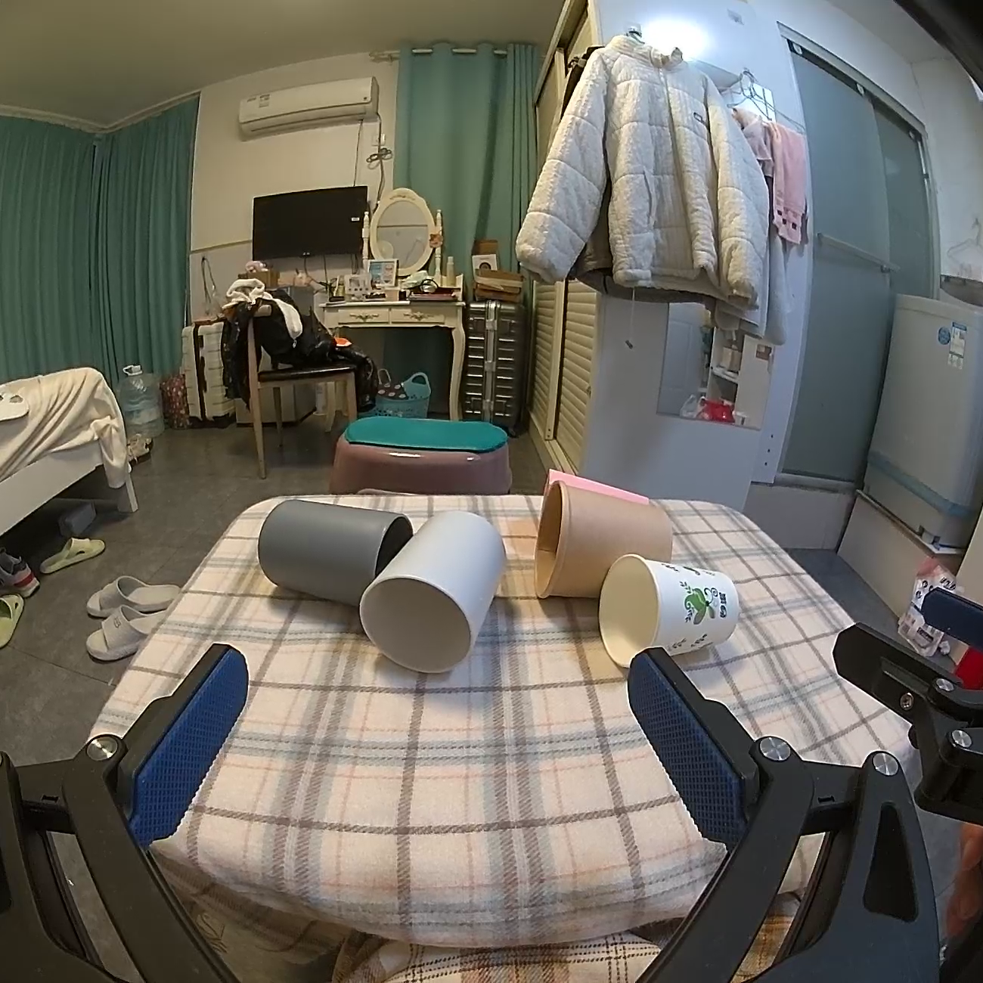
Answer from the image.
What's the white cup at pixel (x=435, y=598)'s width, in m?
0.064 m.

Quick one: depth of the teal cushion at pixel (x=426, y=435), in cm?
87.1 cm.

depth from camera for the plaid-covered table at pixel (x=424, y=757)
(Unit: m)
0.221 m.

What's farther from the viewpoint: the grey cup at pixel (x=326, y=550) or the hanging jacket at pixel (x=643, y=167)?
The hanging jacket.

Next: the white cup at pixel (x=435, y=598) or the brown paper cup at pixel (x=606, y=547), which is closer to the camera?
The white cup.

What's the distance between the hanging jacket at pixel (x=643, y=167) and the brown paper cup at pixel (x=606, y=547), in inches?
39.6 in.

